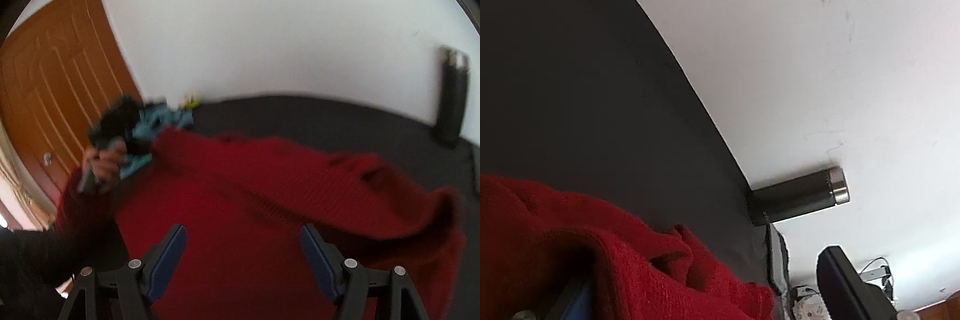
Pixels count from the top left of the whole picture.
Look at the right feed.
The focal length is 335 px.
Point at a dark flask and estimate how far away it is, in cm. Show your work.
Position in the image: (796, 194)
Opposite edges: (792, 178), (803, 215)
Size in pixels = sqrt((803 - 792)**2 + (215 - 178)**2) = 39 px
True size ~ 7.0 cm
Depth = focal length * true size / size in pixels = 335 * 7.0 / 39 = 60.1 cm
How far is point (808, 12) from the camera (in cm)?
32.9
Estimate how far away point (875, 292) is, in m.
0.09
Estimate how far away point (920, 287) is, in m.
1.77
